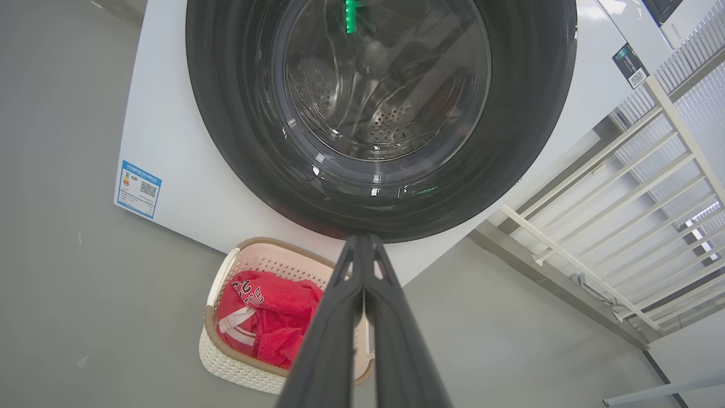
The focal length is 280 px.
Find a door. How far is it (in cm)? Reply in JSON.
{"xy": [238, 114], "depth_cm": 38.0}
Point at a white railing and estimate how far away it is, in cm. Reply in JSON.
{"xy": [623, 187], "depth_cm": 154.3}
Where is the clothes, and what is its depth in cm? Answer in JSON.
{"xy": [265, 311], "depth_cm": 47.9}
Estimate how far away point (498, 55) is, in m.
0.343
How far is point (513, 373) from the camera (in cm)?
97.4
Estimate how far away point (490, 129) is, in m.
0.394
